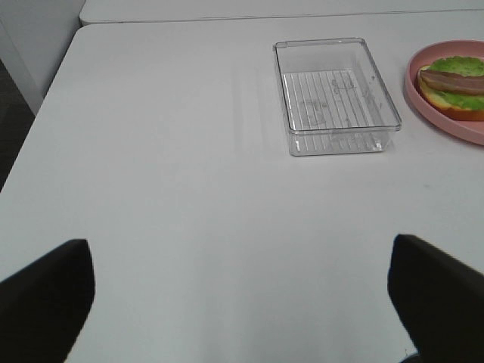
**Let me know the depth of the plate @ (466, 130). (Unit: cm) No need to be exact. Answer in a sentence.**
It's roughly 46cm from the lens.

**Which direction and how far sideways to align the fingertips with the plate (cm)? No need to be exact. Tell me briefly.**
From here, 28cm right.

